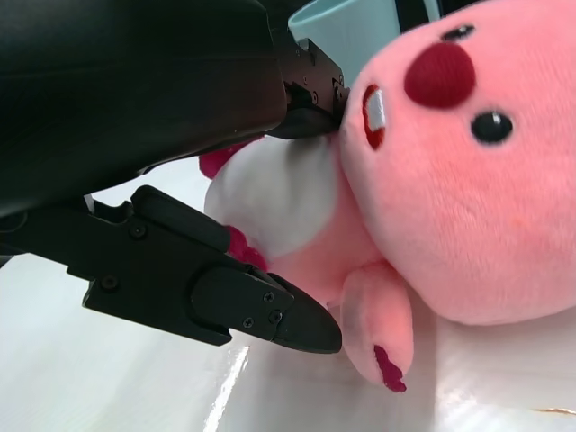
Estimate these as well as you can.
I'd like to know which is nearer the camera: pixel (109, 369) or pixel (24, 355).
pixel (109, 369)
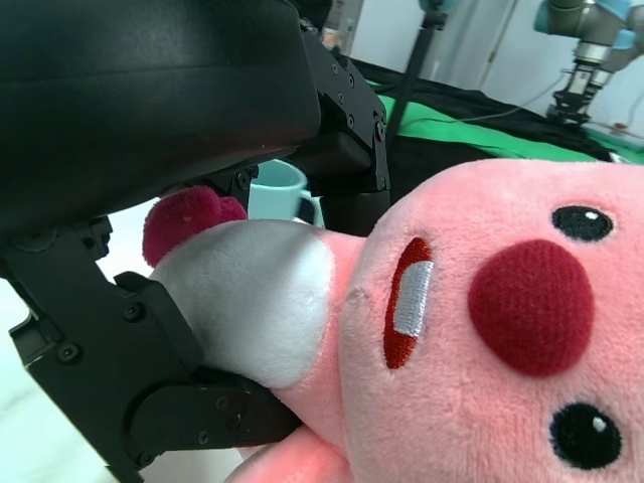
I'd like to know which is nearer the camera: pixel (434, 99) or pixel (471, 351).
pixel (471, 351)
